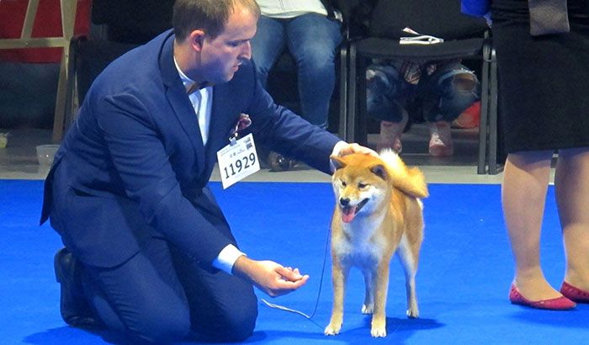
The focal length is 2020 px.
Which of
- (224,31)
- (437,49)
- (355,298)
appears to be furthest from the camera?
(437,49)

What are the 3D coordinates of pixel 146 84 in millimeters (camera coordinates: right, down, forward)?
(-384, -229, 5261)

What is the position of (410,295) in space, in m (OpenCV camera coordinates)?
(0.34, 0.36, 5.89)

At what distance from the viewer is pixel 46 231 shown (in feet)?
27.3

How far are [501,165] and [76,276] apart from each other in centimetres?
598

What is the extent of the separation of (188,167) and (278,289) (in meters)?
0.90

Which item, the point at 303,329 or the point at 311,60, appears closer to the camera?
the point at 303,329

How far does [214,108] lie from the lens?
218 inches

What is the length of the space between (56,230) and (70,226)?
17cm

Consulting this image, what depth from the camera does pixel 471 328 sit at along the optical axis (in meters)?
5.75

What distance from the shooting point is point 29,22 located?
46.2 feet

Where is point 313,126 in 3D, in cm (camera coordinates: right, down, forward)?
(6, -13, 592)

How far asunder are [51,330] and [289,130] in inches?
35.2

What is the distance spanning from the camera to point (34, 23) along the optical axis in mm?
14853

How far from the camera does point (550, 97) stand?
19.1ft

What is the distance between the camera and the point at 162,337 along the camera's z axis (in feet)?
17.6

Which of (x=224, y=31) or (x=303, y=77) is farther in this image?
(x=303, y=77)

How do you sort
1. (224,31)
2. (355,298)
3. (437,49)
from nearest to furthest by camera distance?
1. (224,31)
2. (355,298)
3. (437,49)

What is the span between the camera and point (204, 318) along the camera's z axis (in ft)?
18.8

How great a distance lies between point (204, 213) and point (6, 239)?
2.14 m

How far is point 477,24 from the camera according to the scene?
1156 cm

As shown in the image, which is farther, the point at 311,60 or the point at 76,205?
the point at 311,60

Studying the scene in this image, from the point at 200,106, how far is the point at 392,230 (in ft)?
2.07
